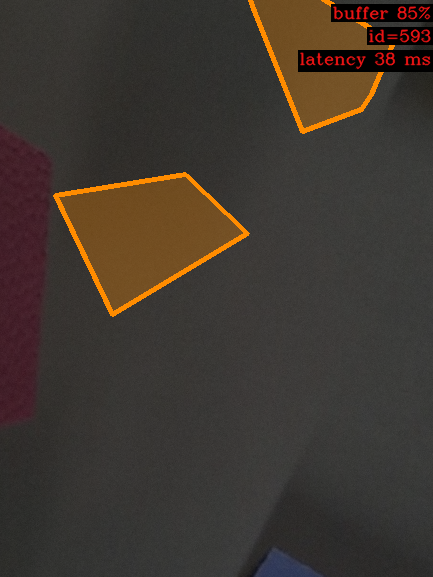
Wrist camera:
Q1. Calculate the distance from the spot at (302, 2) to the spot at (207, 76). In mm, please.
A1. 45

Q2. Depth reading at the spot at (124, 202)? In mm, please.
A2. 302

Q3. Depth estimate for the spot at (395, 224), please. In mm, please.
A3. 277

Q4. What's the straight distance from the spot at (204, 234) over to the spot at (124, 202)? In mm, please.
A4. 37

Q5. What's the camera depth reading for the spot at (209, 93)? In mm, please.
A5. 298

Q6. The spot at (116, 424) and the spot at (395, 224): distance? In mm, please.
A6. 132

